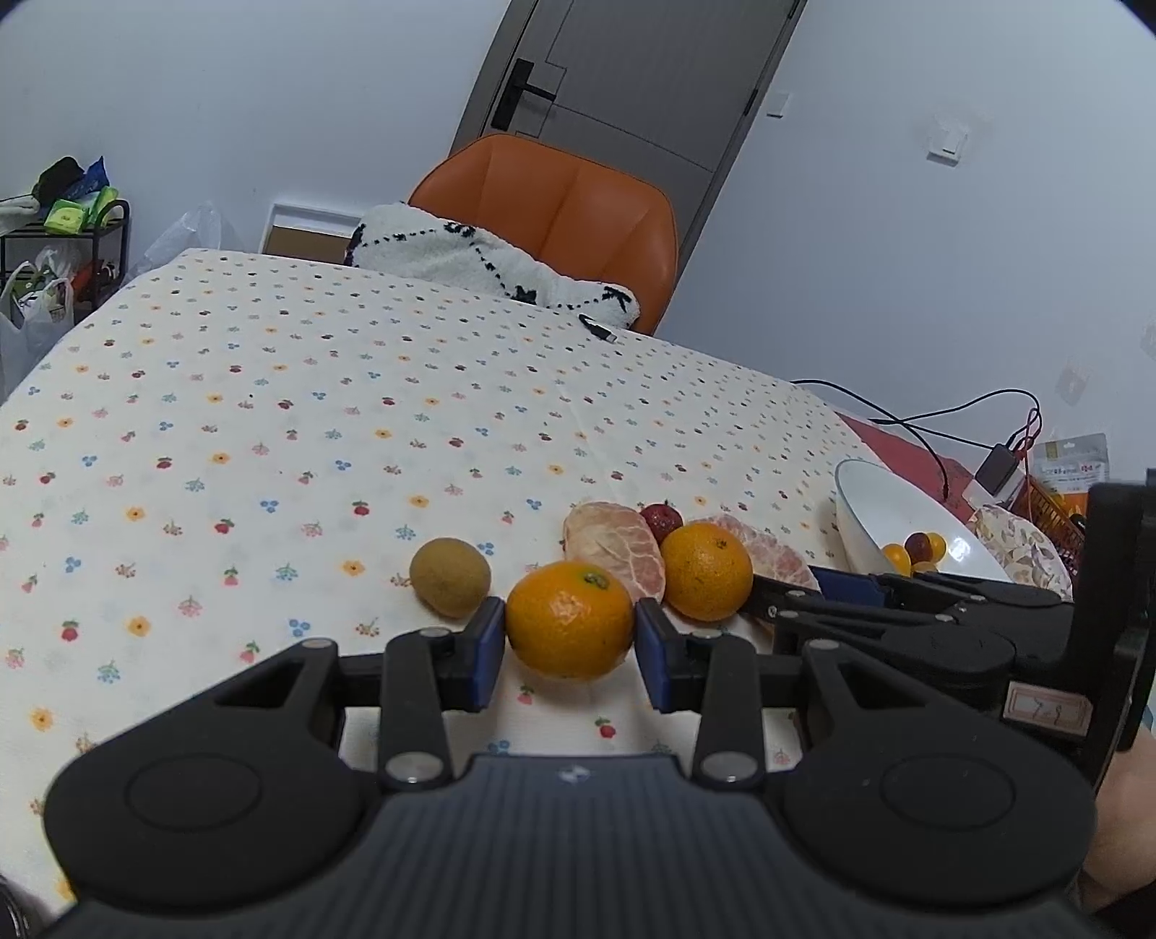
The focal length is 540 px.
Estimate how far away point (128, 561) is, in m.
0.133
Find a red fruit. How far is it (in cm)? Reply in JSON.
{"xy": [660, 516], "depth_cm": 24.3}
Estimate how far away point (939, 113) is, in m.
0.811
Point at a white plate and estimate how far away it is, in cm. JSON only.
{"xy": [881, 506], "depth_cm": 36.5}
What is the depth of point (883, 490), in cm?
37.2
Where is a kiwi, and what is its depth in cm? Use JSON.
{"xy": [447, 568], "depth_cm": 16.8}
